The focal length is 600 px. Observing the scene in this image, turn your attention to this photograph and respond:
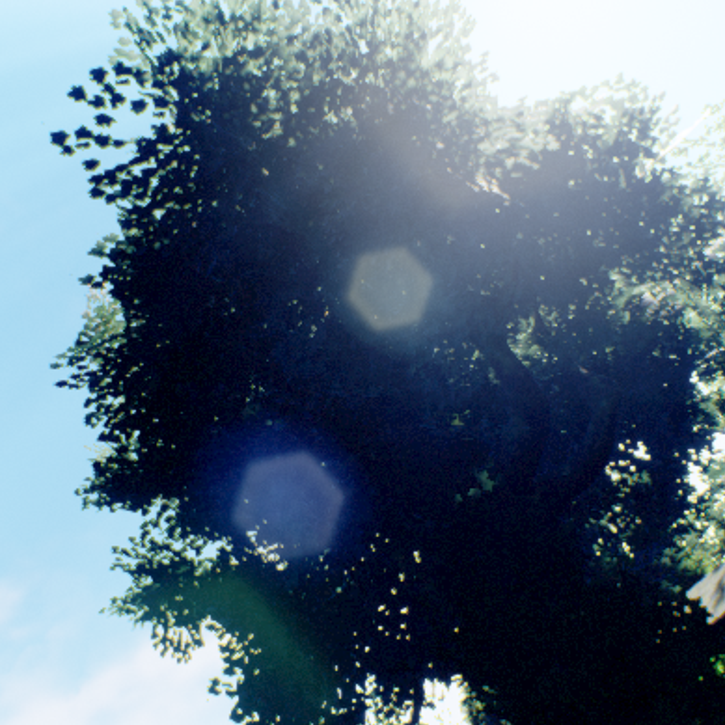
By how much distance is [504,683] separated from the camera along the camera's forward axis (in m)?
17.1

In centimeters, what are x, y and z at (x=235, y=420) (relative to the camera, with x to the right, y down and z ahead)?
(-430, 194, 1981)

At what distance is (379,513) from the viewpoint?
19.4 meters

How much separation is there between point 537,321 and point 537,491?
7.68 meters

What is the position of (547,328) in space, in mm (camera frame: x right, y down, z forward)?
(7136, -1295, 23573)

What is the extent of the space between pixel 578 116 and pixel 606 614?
1550 cm

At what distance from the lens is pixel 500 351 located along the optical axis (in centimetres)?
1851

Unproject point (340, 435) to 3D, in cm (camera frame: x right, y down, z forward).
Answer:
(-79, 238, 1939)

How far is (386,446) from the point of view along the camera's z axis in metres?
17.8

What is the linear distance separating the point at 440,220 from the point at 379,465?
7.78m

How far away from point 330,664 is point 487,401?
11461mm

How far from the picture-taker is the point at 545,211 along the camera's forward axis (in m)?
17.8

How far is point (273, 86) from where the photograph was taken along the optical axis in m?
17.0

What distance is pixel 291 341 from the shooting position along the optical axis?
16.0 metres

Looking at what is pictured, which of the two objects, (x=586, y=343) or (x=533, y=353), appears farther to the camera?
(x=533, y=353)

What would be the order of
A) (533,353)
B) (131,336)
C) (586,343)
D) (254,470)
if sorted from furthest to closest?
1. (533,353)
2. (131,336)
3. (586,343)
4. (254,470)

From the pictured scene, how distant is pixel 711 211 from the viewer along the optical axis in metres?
19.7

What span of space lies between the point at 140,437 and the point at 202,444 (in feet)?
7.89

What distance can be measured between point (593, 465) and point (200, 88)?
16.5m

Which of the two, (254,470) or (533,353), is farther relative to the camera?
(533,353)

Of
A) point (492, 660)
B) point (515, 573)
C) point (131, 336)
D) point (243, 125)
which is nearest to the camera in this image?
point (243, 125)

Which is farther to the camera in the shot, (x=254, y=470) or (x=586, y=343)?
(x=586, y=343)

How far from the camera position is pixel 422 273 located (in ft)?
58.0
